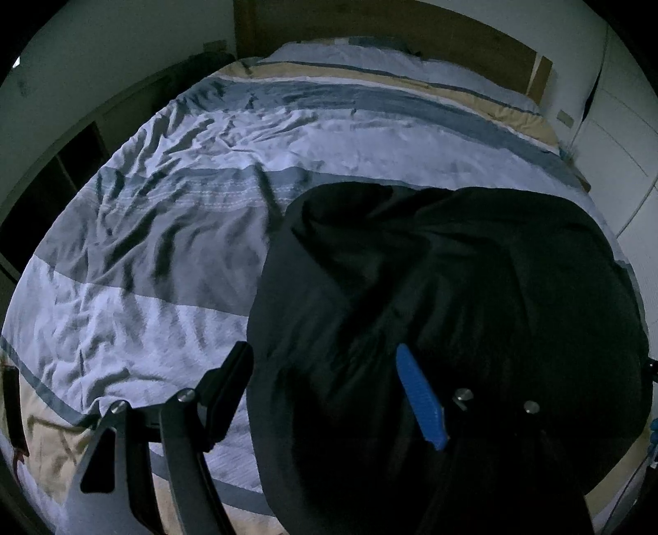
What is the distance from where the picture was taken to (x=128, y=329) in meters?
0.226

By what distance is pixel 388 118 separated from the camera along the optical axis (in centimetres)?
55.3

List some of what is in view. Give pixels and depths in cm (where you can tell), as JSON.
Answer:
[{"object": "black garment", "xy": [452, 296]}, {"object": "striped bedcover", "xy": [164, 230], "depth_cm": 30.7}, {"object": "wooden headboard", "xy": [411, 29]}]

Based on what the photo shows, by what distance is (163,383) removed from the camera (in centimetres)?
20.3

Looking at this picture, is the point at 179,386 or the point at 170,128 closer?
the point at 179,386

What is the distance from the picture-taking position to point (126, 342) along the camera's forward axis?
21.8 centimetres

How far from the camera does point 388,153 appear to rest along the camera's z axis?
44.9 centimetres

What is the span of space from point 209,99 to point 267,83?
0.235m

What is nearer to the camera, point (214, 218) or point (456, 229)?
point (456, 229)

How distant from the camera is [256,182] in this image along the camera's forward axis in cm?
36.5

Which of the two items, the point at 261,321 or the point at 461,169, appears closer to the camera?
the point at 261,321

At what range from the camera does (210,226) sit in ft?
1.041

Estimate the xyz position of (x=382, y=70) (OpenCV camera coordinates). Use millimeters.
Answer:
(243, -906, 821)

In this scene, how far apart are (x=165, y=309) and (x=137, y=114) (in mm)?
1391

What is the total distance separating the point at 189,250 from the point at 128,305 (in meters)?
0.109

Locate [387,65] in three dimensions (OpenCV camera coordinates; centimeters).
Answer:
(27.0, -94.6, 81.9)

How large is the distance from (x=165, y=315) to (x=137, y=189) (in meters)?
0.303

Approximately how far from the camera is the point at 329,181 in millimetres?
384
